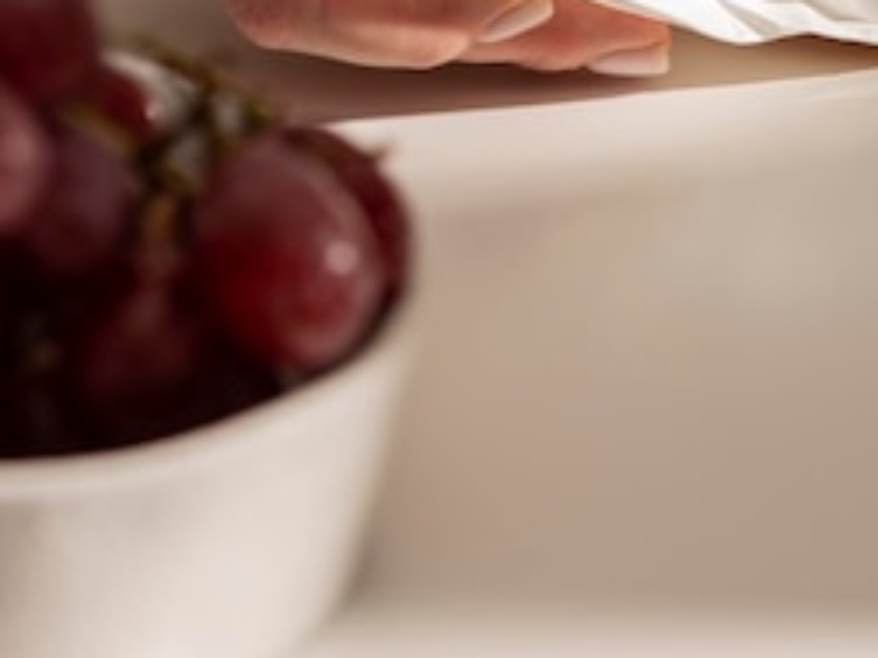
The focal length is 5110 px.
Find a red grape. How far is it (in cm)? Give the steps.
Location: (285, 257)
Edges: (243, 145), (327, 365)
Size in the image = √((327 − 243)² + (365 − 145)²) = 235 px
Real size ≈ 3.0 cm
Depth = focal length × real size / size in the image = 5110 × 3.0 / 235 = 65.2 cm
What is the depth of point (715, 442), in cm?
73.4
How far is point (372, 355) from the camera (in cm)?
67.5
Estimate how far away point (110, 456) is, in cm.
66.1
